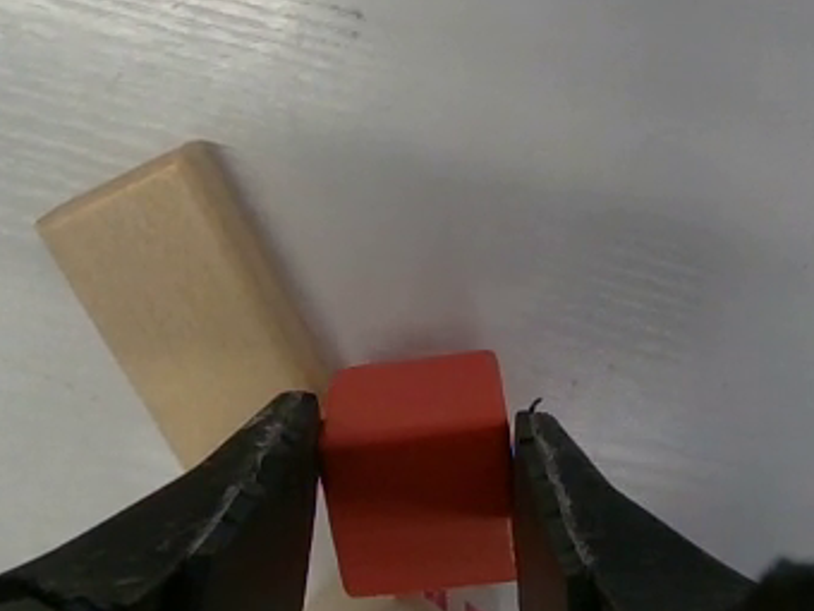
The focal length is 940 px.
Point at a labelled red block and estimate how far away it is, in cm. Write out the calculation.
Pixel: (417, 430)
Edges: (406, 363), (430, 587)
Span in pixels = √((430 − 406)² + (587 − 363)²) = 225 px
Actual span ≈ 3.7 cm
Depth = focal length × actual span ÷ span in pixels = 940 × 3.7 ÷ 225 = 15.5 cm
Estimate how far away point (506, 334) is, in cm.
18.1
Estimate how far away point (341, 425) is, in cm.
14.9
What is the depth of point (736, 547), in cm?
19.9
